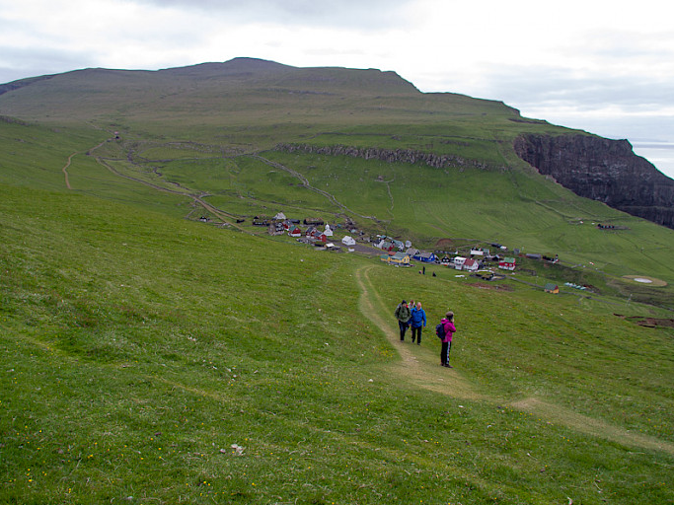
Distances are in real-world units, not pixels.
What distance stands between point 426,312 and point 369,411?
26728mm

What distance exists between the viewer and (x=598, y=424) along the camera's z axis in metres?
20.0

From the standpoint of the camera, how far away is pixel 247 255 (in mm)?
52113

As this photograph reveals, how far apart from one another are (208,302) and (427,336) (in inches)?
749

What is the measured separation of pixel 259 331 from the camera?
85.5 feet

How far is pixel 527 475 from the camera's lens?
14.0 m

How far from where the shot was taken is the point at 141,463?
11.5 m

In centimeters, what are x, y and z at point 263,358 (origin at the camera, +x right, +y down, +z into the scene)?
(-426, 618, 2260)

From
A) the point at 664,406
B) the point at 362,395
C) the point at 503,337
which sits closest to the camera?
the point at 362,395

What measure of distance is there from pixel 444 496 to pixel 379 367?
12.6m

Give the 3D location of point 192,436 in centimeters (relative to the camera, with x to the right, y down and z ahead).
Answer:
(-496, 634, 1328)

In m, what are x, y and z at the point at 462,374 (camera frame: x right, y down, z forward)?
(8.26, 8.10, 26.26)

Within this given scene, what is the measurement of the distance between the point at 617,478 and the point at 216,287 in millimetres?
29218

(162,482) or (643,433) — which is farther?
(643,433)

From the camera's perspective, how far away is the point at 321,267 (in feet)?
182

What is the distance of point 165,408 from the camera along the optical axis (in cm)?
1453

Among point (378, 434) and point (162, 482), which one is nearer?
point (162, 482)

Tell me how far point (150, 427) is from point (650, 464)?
1900cm

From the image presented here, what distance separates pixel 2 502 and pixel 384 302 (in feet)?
120

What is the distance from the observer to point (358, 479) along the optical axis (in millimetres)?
12307

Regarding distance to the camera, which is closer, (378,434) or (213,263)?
(378,434)

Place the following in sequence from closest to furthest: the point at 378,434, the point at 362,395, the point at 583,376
the point at 378,434, the point at 362,395, the point at 583,376

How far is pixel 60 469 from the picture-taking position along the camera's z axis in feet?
35.1
